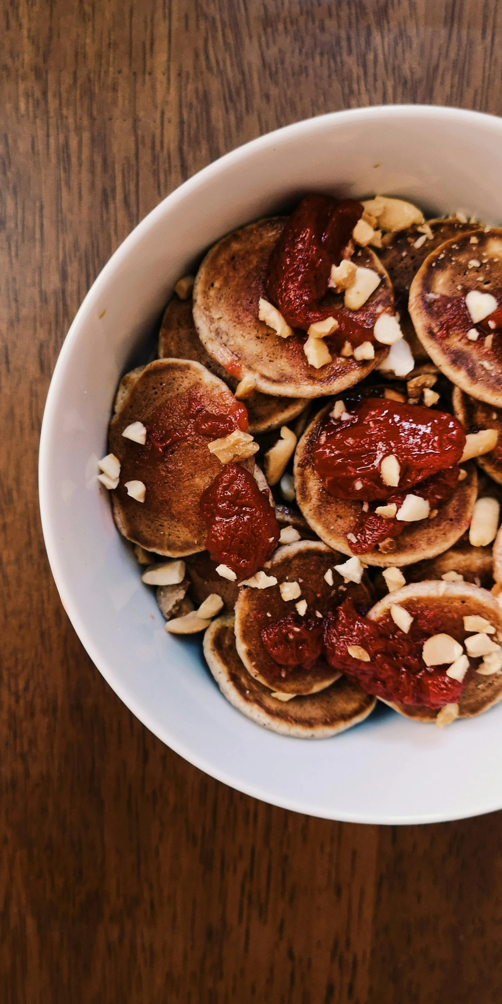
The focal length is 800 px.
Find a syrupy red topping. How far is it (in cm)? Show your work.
Position in the image: (381, 440)
Opposite edges: (315, 464), (462, 430)
Size in the image = sqrt((462 - 315)**2 + (464 - 430)**2) = 151 px
Physical size ~ 3.2 cm
Depth = focal length * physical size / size in the image = 800 * 3.2 / 151 = 17.0 cm
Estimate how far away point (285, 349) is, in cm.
17.0
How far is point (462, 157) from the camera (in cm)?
15.4
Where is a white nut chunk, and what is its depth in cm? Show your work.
Position in the image: (394, 213)
Opposite edges: (363, 204), (424, 221)
Size in the image = sqrt((424 - 363)**2 + (221 - 204)**2) = 63 px
Physical size ~ 1.3 cm
Depth = focal length * physical size / size in the image = 800 * 1.3 / 63 = 16.5 cm
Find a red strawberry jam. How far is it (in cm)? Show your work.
Position in the image: (390, 657)
Opposite edges: (325, 623), (460, 695)
Size in the image = sqrt((460 - 325)**2 + (695 - 623)**2) = 153 px
Physical size ~ 3.3 cm
Depth = focal length * physical size / size in the image = 800 * 3.3 / 153 = 17.3 cm
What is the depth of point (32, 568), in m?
0.193
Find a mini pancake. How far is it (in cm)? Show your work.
Position in the image: (167, 468)
Opposite edges: (159, 552), (173, 359)
Size in the image = sqrt((173 - 159)**2 + (552 - 359)**2) = 194 px
Physical size ~ 4.2 cm
Depth = focal length * physical size / size in the image = 800 * 4.2 / 194 = 17.3 cm
